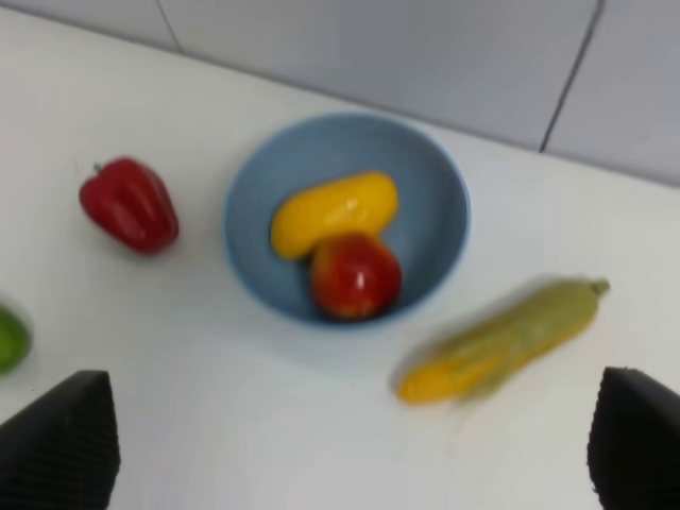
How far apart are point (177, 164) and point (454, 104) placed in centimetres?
28.2

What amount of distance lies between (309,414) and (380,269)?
5.55 inches

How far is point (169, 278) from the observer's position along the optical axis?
605mm

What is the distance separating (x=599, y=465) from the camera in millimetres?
118

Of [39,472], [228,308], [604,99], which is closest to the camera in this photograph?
[39,472]

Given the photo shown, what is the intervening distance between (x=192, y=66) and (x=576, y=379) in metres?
0.50

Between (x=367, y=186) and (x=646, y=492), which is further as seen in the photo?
(x=367, y=186)

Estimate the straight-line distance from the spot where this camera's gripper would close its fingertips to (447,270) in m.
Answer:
0.38

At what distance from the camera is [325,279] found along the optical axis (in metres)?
0.50

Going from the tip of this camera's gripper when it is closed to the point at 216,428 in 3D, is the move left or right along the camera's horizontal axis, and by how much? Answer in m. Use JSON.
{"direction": "left", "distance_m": 0.107}

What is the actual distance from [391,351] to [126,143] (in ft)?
1.17

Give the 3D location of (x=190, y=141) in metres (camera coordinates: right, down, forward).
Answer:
(-0.152, -0.121, 0.666)

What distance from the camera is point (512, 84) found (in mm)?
524

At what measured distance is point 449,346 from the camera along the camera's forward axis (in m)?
0.51

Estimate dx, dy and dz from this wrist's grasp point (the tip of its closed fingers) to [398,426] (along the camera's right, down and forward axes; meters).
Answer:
(0.046, 0.106, 0.405)

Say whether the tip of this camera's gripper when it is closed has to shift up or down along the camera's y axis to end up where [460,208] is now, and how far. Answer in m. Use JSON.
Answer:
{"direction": "up", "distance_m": 0.069}

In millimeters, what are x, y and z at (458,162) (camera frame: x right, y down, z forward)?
(115, -92, 610)

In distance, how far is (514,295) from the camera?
55.3 cm

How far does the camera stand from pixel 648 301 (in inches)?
21.51

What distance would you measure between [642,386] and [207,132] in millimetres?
609

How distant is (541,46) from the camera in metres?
0.47

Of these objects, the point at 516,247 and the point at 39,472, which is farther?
the point at 516,247

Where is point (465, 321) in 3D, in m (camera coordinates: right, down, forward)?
(0.110, 0.053, 0.549)

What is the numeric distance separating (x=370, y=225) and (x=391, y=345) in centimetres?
10.5

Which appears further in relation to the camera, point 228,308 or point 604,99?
point 228,308

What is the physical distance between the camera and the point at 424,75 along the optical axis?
22.06 inches

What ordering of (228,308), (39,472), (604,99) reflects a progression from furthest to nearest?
1. (228,308)
2. (604,99)
3. (39,472)
